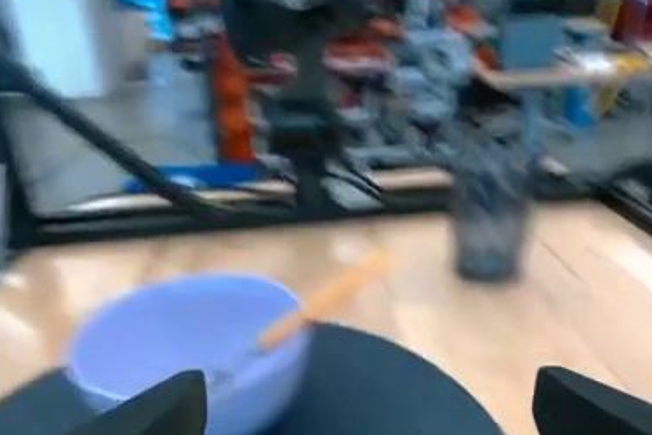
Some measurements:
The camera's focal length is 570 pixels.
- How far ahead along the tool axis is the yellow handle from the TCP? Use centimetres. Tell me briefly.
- Looks like 23.3 cm.
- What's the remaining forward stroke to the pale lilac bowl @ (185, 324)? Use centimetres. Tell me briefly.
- About 28.4 cm along the axis.
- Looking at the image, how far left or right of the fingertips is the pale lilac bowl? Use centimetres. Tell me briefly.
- Should be 10.5 cm left.
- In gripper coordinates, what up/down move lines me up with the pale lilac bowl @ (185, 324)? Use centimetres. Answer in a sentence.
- It's 11.0 cm down in the gripper's frame.
